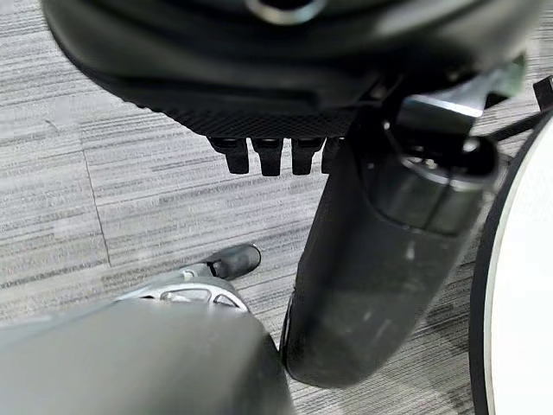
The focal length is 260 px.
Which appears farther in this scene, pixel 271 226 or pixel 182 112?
pixel 271 226

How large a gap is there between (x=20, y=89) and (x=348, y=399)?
1006 mm

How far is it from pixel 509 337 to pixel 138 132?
2.371ft

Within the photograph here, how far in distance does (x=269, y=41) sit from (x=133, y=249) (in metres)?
0.625

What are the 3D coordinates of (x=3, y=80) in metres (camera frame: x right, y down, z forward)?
(-0.610, -0.298, 0.547)

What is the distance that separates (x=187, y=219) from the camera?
1.923 feet

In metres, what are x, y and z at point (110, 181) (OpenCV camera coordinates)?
(-0.383, -0.080, 0.567)

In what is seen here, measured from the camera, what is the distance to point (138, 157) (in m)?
0.580

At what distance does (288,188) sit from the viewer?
632mm

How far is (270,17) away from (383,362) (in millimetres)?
76

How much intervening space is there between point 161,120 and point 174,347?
24.72 inches

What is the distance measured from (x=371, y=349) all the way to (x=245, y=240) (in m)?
0.554

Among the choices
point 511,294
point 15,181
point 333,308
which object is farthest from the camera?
point 15,181

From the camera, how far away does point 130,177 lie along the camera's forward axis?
0.574 m

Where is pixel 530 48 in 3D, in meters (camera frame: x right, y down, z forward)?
(0.759, -0.533, 0.801)

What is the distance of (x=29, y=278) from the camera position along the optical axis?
529mm

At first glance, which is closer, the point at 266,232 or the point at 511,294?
the point at 511,294

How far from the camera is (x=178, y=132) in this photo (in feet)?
1.964

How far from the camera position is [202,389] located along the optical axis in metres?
0.068

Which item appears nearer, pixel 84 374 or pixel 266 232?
pixel 84 374

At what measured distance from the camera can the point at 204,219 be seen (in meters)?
0.592

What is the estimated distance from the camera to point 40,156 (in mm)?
548

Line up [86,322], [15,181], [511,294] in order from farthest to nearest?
[15,181]
[511,294]
[86,322]
